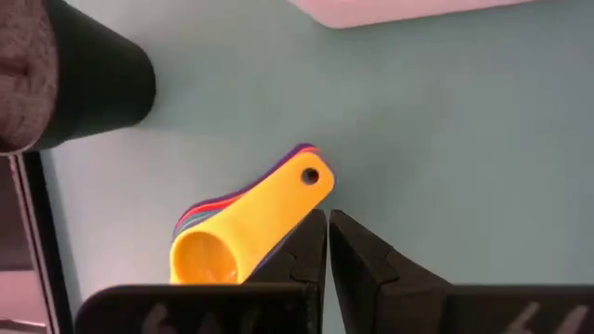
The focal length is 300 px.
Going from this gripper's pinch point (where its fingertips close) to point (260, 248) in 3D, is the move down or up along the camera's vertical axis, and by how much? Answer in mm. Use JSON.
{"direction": "down", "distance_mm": 25}

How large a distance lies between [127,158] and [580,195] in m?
0.36

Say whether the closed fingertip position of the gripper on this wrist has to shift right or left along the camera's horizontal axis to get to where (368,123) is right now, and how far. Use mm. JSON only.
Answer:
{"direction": "right", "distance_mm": 39}

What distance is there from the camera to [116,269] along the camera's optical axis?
31.1 cm

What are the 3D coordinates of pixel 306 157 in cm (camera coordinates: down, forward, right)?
(-0.7, 17.0, 0.4)

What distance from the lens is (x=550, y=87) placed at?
0.594 ft

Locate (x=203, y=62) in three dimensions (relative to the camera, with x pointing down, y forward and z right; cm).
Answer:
(-9.0, 25.0, -8.0)

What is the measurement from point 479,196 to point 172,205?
0.826ft

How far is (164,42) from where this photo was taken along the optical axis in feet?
0.85

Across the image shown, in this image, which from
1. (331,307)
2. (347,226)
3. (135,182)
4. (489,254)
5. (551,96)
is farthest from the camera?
(135,182)

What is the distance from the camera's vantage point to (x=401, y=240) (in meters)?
0.22

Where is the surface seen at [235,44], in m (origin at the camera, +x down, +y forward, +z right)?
(-0.101, 0.239, -0.051)

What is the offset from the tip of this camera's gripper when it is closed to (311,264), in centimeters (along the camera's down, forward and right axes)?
(0.2, -4.4, -0.8)

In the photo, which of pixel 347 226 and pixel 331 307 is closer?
pixel 347 226

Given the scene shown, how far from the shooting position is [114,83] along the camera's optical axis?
0.716 ft

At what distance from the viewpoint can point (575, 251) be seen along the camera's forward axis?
7.40 inches

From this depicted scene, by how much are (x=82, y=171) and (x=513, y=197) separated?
38.3cm

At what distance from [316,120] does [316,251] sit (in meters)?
0.17

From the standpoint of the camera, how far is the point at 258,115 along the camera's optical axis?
0.24 meters

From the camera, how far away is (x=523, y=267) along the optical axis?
0.20m

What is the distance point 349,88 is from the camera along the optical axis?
0.713 ft

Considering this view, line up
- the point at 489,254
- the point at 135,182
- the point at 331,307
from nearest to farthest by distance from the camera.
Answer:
the point at 489,254, the point at 331,307, the point at 135,182

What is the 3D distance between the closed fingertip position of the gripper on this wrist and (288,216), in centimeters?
6.1

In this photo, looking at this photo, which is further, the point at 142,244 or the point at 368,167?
the point at 142,244

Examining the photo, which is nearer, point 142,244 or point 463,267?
point 463,267

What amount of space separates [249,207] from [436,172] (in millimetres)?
130

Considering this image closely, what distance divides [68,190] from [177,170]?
5.78 inches
